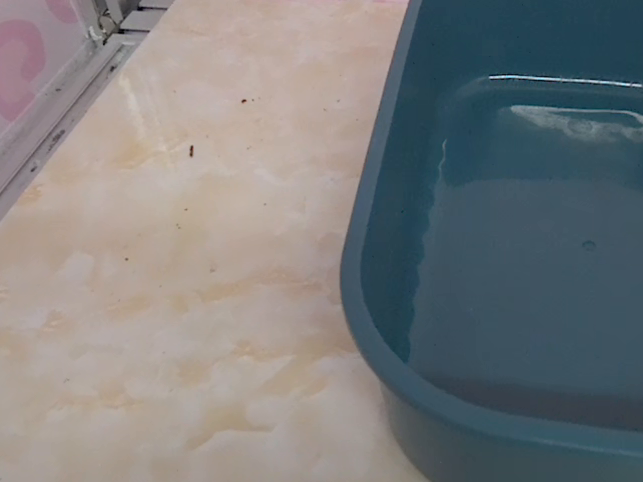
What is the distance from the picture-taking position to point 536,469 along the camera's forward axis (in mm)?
160

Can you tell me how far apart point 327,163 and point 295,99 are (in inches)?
2.21

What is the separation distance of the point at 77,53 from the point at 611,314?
0.385 meters

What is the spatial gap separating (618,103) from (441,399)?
22.7 centimetres

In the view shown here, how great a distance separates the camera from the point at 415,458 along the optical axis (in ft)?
0.648

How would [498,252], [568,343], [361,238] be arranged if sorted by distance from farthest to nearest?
[498,252], [568,343], [361,238]

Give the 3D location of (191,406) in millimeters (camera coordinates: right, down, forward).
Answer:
(-42, 52, 238)

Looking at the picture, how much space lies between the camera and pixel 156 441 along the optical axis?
0.759 feet

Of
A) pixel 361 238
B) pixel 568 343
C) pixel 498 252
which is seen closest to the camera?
pixel 361 238

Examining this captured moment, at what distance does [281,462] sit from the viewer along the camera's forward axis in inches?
8.66

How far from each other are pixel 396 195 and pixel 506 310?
0.060 meters

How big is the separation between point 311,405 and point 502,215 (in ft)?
0.362

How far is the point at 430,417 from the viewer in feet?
0.507

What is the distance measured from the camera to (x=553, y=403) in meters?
0.217

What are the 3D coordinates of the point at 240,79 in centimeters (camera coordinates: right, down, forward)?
(-4.2, -8.3, 37.6)

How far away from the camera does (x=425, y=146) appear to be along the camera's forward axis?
0.933ft

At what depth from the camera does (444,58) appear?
31.2 centimetres

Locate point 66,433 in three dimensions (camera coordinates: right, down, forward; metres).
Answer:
(-0.082, 0.059, 0.238)

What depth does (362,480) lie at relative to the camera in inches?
8.35

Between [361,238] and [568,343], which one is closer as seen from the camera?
[361,238]

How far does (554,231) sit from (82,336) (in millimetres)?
187
